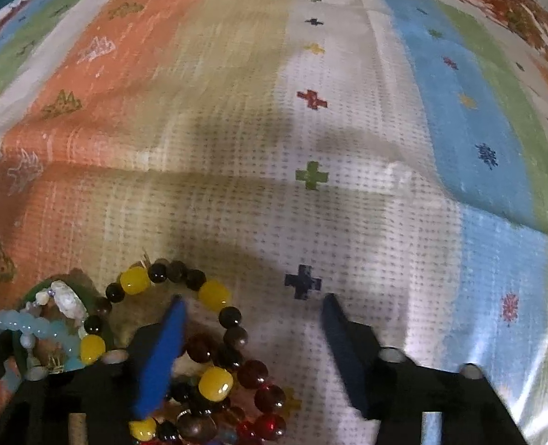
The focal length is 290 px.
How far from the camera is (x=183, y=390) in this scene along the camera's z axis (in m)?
0.108

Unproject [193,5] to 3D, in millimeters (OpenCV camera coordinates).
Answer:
(-73, -210, 208)

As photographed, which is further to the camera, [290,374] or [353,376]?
[290,374]

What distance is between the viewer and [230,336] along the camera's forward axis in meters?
0.110

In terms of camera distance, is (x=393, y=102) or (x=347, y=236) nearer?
(x=347, y=236)

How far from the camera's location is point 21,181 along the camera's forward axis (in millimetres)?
134

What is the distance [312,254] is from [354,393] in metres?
0.071

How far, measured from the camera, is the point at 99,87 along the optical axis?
16.5 centimetres

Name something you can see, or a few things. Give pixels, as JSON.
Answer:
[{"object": "yellow-and-dark bead bracelet", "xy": [213, 292]}]

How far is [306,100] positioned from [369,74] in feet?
0.211

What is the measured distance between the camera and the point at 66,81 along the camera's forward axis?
168 millimetres

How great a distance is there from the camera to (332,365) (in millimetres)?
114

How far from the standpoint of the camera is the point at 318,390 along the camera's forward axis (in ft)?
0.360

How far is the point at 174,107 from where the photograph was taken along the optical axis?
0.158 metres

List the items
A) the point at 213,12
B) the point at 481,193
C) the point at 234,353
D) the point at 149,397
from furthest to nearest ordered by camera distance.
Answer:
the point at 213,12 → the point at 481,193 → the point at 234,353 → the point at 149,397

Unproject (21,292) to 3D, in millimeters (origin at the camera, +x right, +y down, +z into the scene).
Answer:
(-146, 39, 112)

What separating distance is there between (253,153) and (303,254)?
0.059 m

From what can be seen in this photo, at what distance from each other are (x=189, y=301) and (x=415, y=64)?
249 mm
